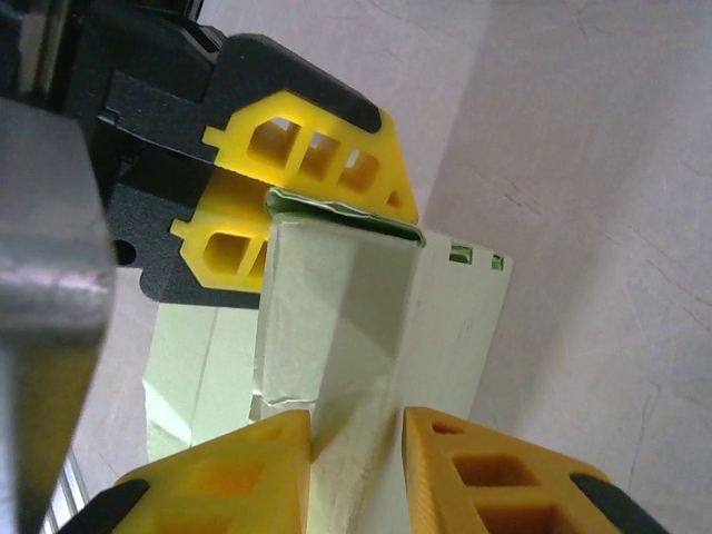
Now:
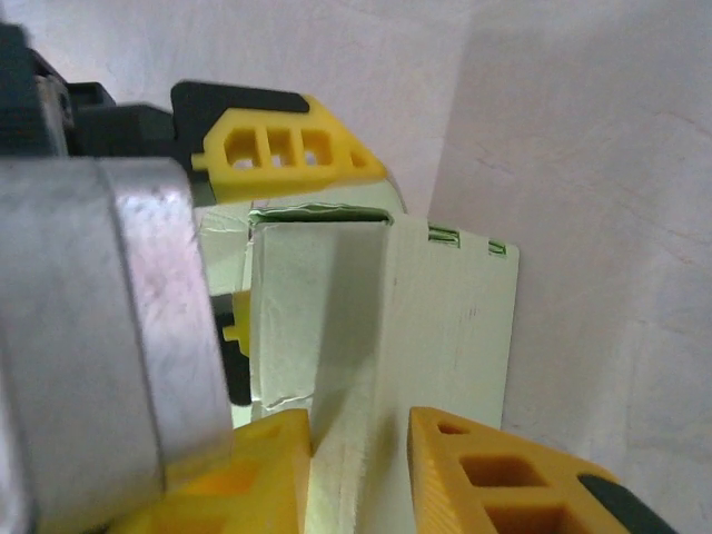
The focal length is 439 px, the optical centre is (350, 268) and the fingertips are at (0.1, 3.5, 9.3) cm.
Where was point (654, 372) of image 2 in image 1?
[663, 438]
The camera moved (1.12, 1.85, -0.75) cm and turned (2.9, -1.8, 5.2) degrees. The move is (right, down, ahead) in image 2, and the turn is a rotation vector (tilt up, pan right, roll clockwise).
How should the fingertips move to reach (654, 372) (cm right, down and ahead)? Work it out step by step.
Same point in image 1: (663, 438)
Lens distortion: small
Without the rotation = (663, 438) rotated by (-2.9, 1.8, -5.2) degrees = (707, 437)
Disparity in y = 437 - 372 = 65 px
Pixels from centre = 437 - 268 = 169 px
Depth = (focal length · move down - pixels from centre · move ahead) / disparity = (439 · 1.85 - 169 · (-0.75)) / 65 = (812.15 - (-126.75)) / 65 = 938.9 / 65 = 14.4 cm
Right of the camera = (x - centre x) · depth / focal length = (654 - 350) · 14.4 / 439 = 10.0 cm
Down from the camera = (y - centre y) · depth / focal length = (372 - 268) · 14.4 / 439 = 3.4 cm
From the fingertips = (right, down, depth) - fingertips = (10.0, 3.4, 14.4) - (0.1, 3.5, 9.3) = (9.9, -0.1, 5.1) cm
If I closed now, would that point be between the fingertips? no
